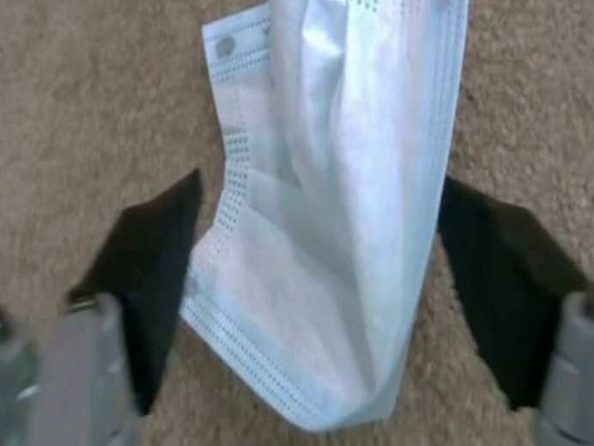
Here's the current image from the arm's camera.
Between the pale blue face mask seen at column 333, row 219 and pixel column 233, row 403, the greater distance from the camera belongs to pixel column 233, row 403.
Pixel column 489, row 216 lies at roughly 9.9 cm from the camera.
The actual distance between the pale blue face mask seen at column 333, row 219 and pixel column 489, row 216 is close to 3.9 cm.
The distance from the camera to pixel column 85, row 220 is 16.8 cm.
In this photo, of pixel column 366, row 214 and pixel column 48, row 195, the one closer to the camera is pixel column 366, row 214.
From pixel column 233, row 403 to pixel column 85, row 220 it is 8.3 cm.
